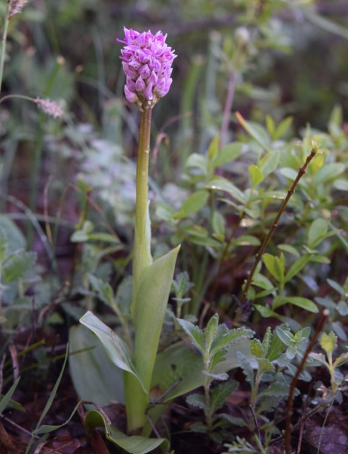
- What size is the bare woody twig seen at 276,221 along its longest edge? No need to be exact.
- 9 cm
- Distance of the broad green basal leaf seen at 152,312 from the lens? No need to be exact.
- 40 cm
